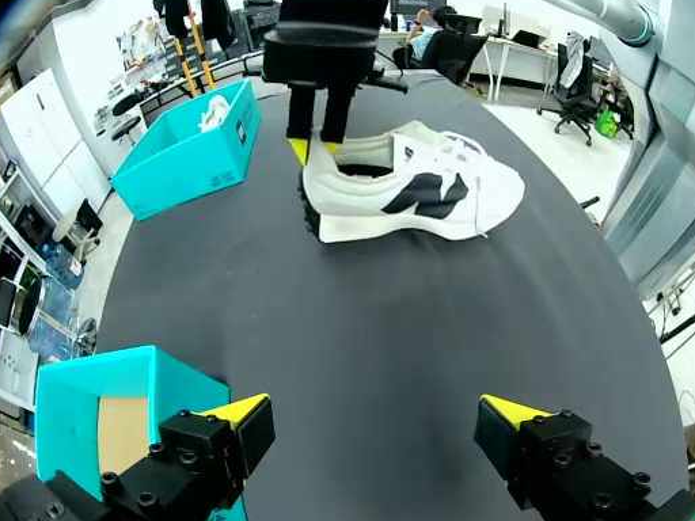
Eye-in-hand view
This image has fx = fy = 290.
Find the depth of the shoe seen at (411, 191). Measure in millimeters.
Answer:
Roughly 283 millimeters
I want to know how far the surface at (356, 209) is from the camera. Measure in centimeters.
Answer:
Roughly 29.7 centimeters
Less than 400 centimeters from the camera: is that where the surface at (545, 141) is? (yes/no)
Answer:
Yes
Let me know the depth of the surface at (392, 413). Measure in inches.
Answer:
Roughly 10.7 inches
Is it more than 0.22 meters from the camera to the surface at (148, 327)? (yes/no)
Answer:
Yes
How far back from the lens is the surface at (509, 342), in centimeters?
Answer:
Roughly 29.9 centimeters
